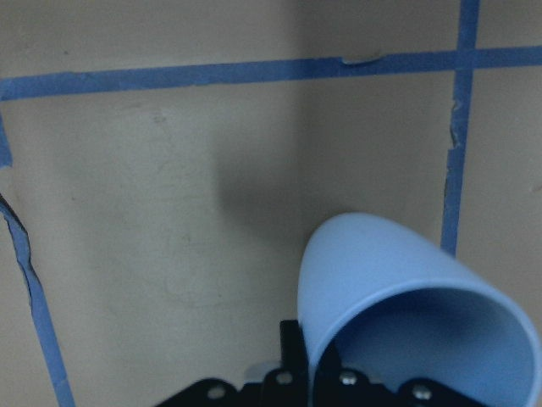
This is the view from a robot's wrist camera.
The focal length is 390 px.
**Question:** What's the distance between the spot at (29, 192) and the spot at (524, 186)?
A. 27.5 centimeters B. 54.1 centimeters
**Answer:** A

**Question:** What is the depth value of the spot at (524, 186)?
A. 15.5 centimeters B. 33.3 centimeters C. 22.7 centimeters D. 10.6 centimeters
**Answer:** C

**Question:** Find the distance between the spot at (29, 192) and the camera.
A. 9.7 centimeters B. 20.6 centimeters
**Answer:** B

**Question:** Quick one: the spot at (69, 41) or the spot at (442, 218), which is farther out from the camera?
A. the spot at (442, 218) B. the spot at (69, 41)
**Answer:** A

**Question:** What's the depth of the spot at (147, 105) in this frame?
A. 19.8 centimeters B. 35.8 centimeters
**Answer:** A

**Question:** Can you tell how far the spot at (262, 17) is from the camera?
A. 19.0 centimeters B. 89.0 centimeters C. 31.7 centimeters D. 53.1 centimeters
**Answer:** A

**Question:** Depth of the spot at (230, 51) from the viewer?
A. 19.3 centimeters B. 11.0 centimeters
**Answer:** A

**Question:** What is the direct line distance between the spot at (230, 51) and the spot at (69, 41)?
A. 2.7 centimeters B. 13.0 centimeters C. 4.5 centimeters D. 7.7 centimeters
**Answer:** D

